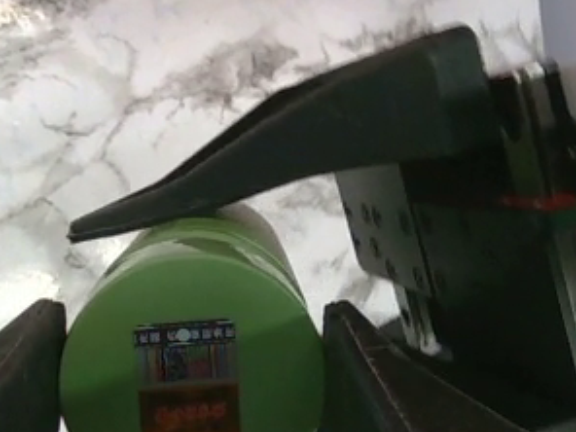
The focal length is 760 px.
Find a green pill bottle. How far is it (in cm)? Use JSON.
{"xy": [191, 370], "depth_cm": 13.8}
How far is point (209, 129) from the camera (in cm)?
46.4
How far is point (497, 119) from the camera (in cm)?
13.2
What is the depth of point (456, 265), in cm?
16.8
